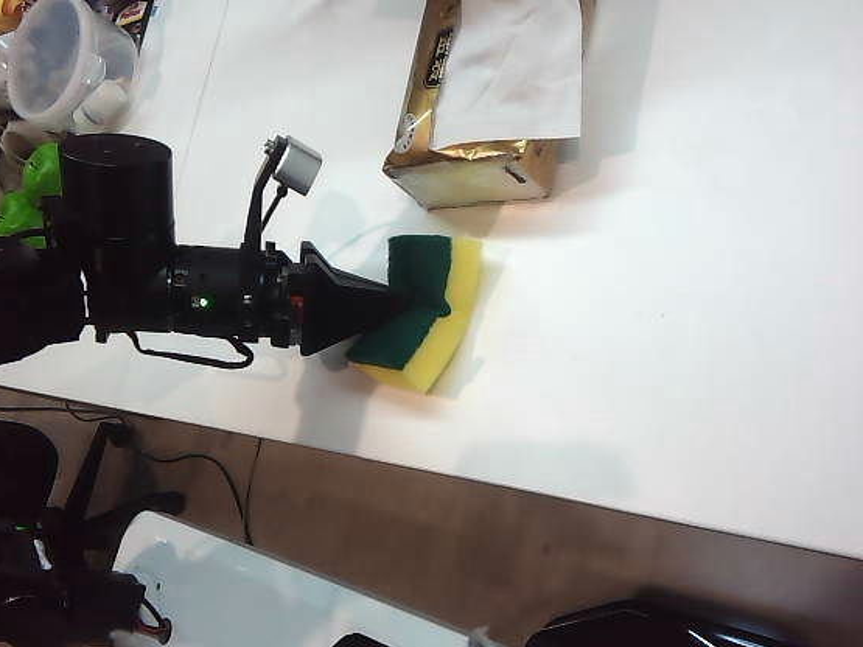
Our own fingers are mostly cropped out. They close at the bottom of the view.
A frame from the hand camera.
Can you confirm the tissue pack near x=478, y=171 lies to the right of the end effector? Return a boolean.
true

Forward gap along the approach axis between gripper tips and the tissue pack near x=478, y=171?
roughly 35.9 cm

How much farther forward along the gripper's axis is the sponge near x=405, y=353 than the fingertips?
roughly 32.4 cm

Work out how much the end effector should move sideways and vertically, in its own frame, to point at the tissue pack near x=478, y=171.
6.3 cm to the right / 3.7 cm down

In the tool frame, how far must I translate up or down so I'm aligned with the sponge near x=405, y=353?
14.2 cm down

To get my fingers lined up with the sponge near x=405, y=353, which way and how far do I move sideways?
2.1 cm to the right

